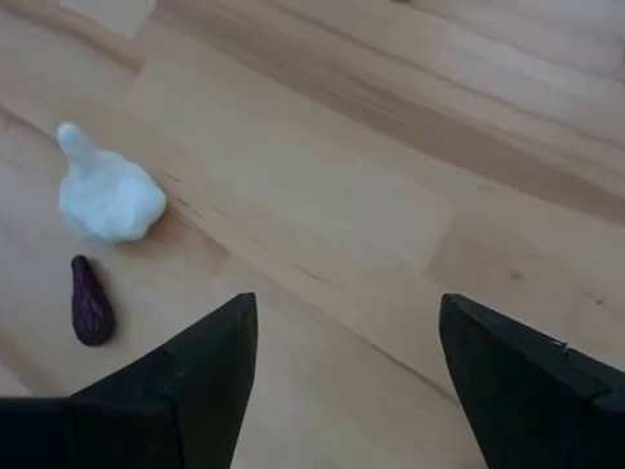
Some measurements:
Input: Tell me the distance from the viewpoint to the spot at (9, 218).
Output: The camera is 0.296 m from the spot at (9, 218).
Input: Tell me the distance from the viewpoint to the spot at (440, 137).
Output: The camera is 0.254 m from the spot at (440, 137).
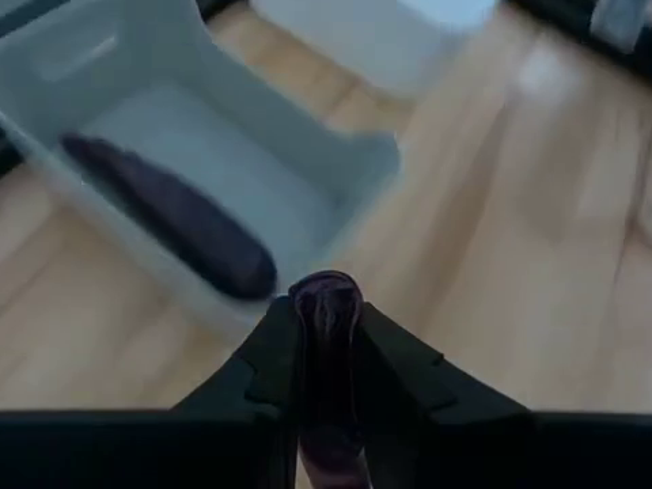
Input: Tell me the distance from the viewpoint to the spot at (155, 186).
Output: The camera is 0.247 m from the spot at (155, 186).
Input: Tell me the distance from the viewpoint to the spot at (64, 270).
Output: The camera is 0.243 m from the spot at (64, 270).
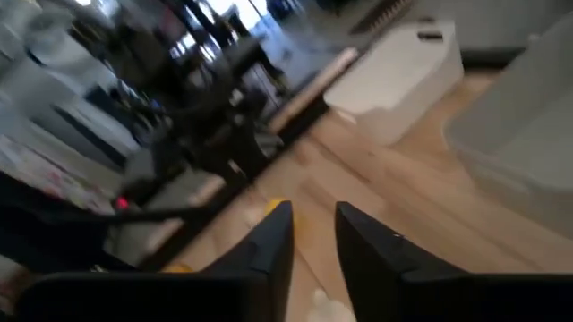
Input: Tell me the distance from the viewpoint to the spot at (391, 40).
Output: The camera is 0.520 m from the spot at (391, 40).
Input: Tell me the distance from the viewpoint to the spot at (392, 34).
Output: The camera is 0.520 m from the spot at (392, 34).
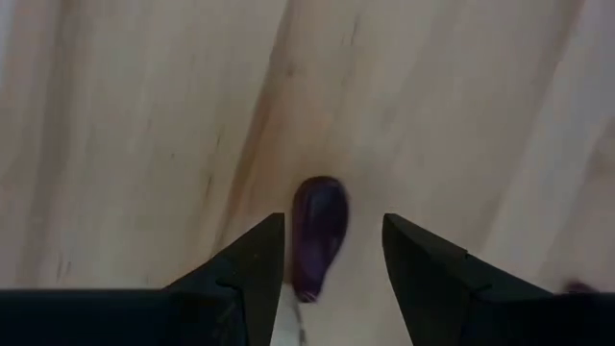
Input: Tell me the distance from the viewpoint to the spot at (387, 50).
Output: The camera is 0.141 m from the spot at (387, 50).
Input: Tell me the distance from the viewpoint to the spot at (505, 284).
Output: The camera is 0.061 m from the spot at (505, 284).
